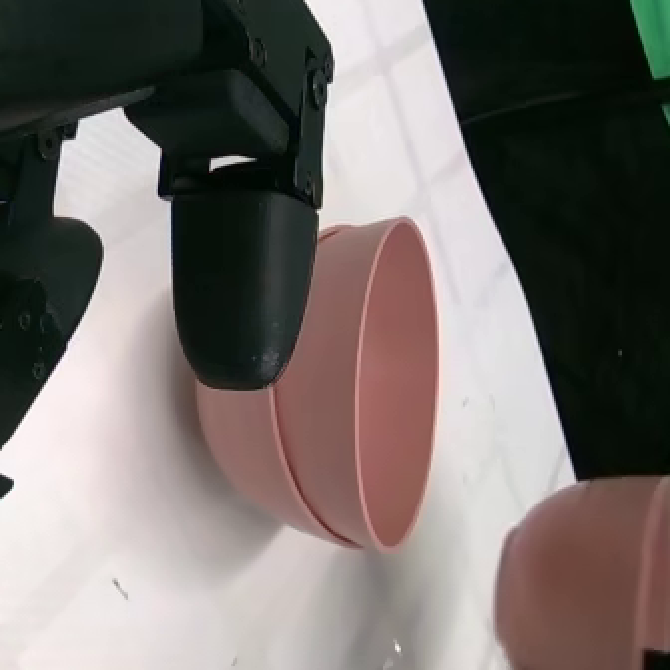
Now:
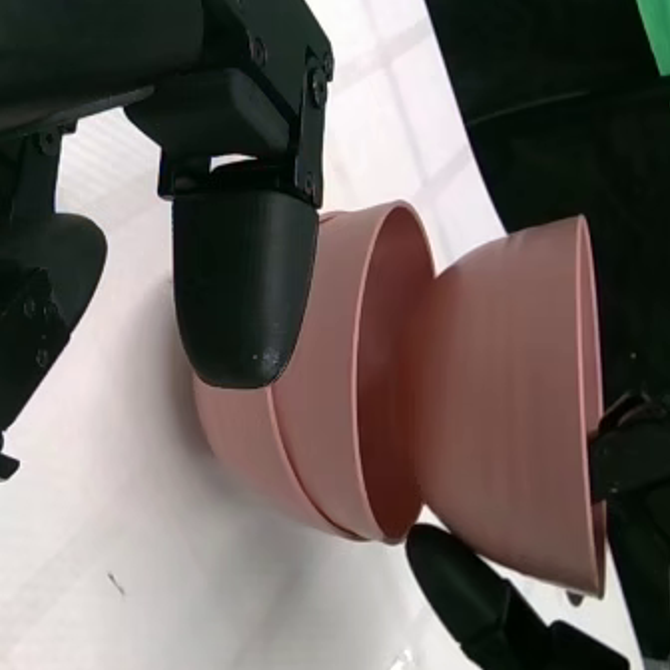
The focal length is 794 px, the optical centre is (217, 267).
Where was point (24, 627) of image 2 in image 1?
[32, 633]
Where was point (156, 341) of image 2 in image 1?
[160, 351]
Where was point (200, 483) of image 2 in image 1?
[201, 489]
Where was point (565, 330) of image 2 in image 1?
moved
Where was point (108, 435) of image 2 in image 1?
[113, 444]
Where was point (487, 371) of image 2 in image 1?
moved
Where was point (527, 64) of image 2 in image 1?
[522, 64]
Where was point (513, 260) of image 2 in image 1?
moved
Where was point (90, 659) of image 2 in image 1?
[95, 663]
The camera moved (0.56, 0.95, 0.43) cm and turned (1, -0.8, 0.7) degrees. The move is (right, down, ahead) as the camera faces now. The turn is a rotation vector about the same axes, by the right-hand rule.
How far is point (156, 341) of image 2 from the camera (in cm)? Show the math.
Match in image 1: (160, 351)
Lens distortion: small
Corrected for the turn = (160, 351) rotated by (-1, 0.8, -0.7) degrees = (172, 366)
Parallax in y = 366 − 341 = 25 px
Pixels from centre = 366 − 267 = 99 px
Depth = (focal length × move down − pixels from centre × move ahead) / parallax = (794 × 0.95 − 99 × 0.43) / 25 = (754.3 − 42.57) / 25 = 711.73 / 25 = 28.5 cm
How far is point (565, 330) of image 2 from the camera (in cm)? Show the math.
Match in image 1: it moved, so can't triangulate
Depth ≈ 22.0 cm
